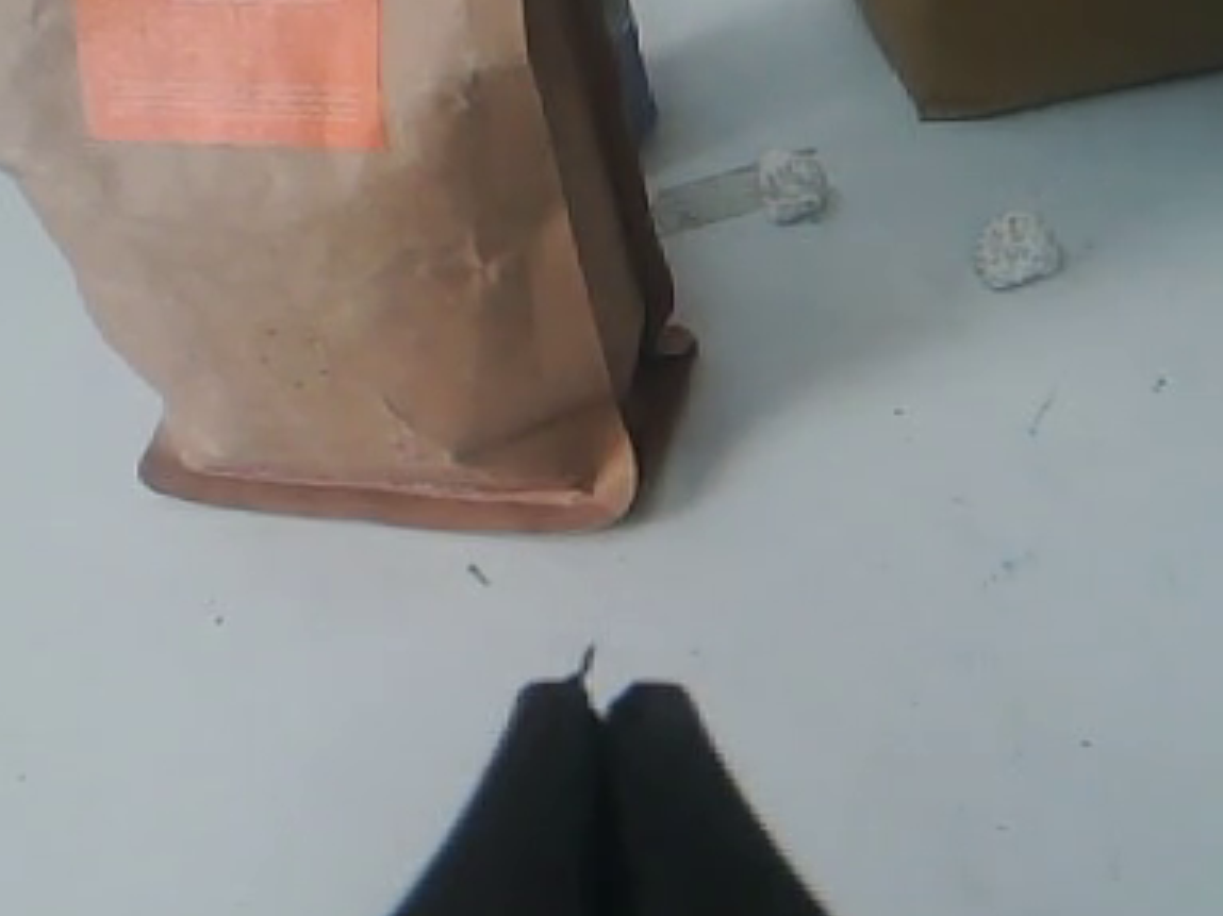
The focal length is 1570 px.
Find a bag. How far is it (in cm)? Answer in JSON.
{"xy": [285, 55], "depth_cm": 25.0}
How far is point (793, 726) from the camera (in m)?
0.279
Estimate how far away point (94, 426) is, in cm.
38.7
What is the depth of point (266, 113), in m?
0.254
